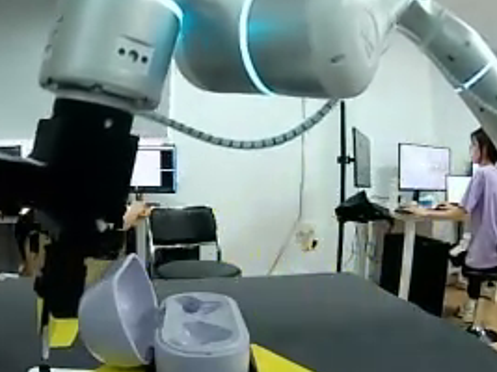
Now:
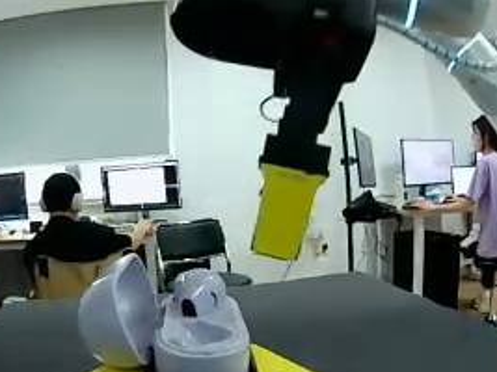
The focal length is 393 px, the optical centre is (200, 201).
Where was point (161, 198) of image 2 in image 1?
[155, 181]
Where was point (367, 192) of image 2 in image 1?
[361, 192]
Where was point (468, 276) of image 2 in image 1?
[454, 284]
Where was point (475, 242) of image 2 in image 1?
[464, 252]
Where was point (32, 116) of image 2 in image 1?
[33, 90]
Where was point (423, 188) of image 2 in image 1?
[417, 193]
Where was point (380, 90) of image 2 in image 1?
[382, 91]
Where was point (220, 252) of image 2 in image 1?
[211, 240]
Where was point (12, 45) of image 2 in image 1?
[18, 18]
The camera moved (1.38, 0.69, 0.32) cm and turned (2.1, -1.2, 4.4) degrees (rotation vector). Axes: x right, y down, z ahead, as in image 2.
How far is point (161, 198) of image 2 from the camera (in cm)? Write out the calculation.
Same point in image 1: (155, 181)
Lens distortion: small
With the camera's turn undone = (155, 181) rotated by (-2.1, 1.2, -4.4) degrees = (163, 199)
Shift in x = 163 − 161 = 2 px, too small to triangulate
Depth ≈ 264.3 cm
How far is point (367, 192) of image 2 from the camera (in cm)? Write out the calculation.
Same point in image 1: (361, 192)
Lens distortion: too large to triangulate
Depth ≈ 219.1 cm
